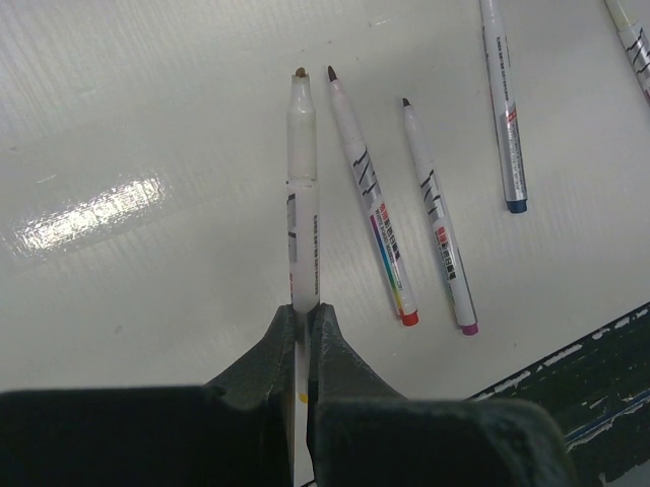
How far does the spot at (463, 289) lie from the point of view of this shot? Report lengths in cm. 21.4 centimetres.
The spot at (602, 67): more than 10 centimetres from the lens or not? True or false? True.
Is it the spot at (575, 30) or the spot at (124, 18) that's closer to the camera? The spot at (124, 18).
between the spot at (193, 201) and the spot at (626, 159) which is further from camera The spot at (626, 159).
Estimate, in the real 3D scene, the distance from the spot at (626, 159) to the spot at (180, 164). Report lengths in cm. 25.1 centimetres.
